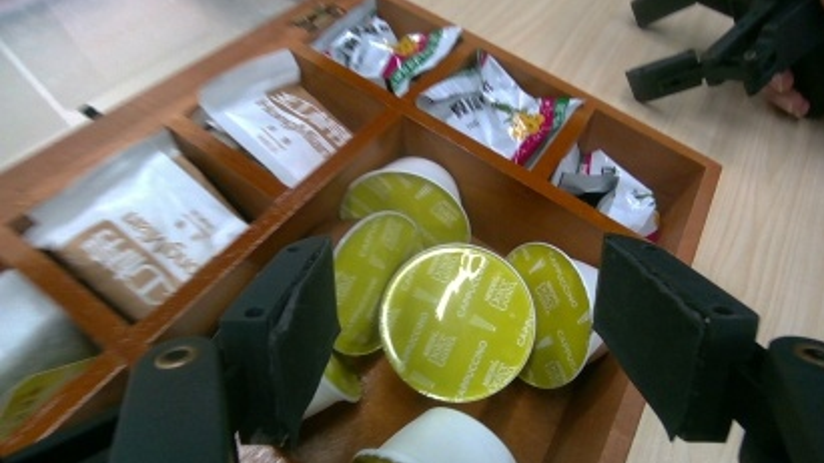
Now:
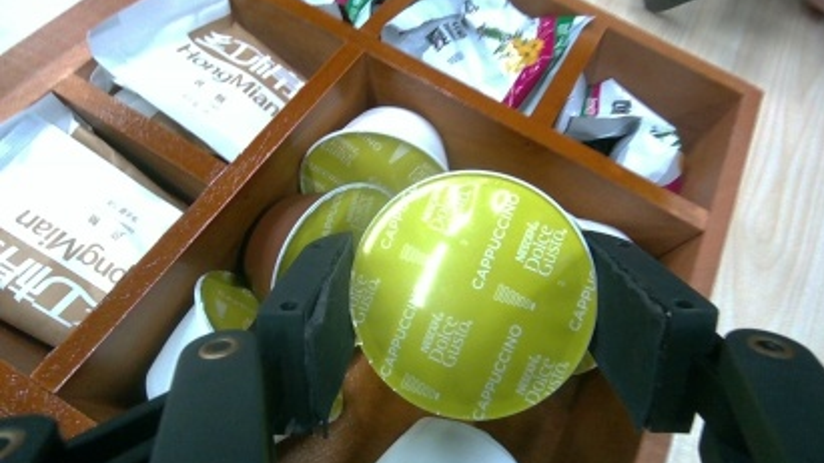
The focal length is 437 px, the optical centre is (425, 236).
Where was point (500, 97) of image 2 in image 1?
[508, 156]
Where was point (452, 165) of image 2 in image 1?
[465, 206]
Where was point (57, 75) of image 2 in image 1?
[169, 114]
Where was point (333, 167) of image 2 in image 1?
[369, 199]
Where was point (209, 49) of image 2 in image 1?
[280, 104]
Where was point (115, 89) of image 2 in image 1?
[208, 128]
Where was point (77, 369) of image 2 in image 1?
[165, 328]
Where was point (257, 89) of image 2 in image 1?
[314, 136]
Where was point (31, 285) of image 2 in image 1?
[128, 269]
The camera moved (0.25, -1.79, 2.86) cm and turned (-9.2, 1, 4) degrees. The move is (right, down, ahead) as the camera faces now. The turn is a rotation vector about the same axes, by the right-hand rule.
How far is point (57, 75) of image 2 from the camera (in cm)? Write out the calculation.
Same point in image 1: (169, 114)
Lens distortion: small
Without the rotation = (169, 114) rotated by (9.2, -1, -4) degrees = (132, 53)
Parallax in x = 132 - 57 = 75 px
Pixels from centre = 132 - 425 = -293 px
Depth = (focal length × move right - pixels from centre × move ahead) / parallax = (437 × 0.25 - (-293) × 2.86) / 75 = (109.25 - (-837.98)) / 75 = 947.23 / 75 = 12.6 cm
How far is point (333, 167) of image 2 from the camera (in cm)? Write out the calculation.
Same point in image 1: (369, 199)
Lens distortion: small
Without the rotation = (369, 199) rotated by (9.2, -1, -4) degrees = (355, 131)
Parallax in y = 131 - 167 = -36 px
Pixels from centre = 131 - 236 = -105 px
Depth = (focal length × move down - pixels from centre × move ahead) / parallax = (437 × (-1.79) - (-105) × 2.86) / (-36) = (-782.23 - (-300.3)) / (-36) = -481.93 / (-36) = 13.4 cm
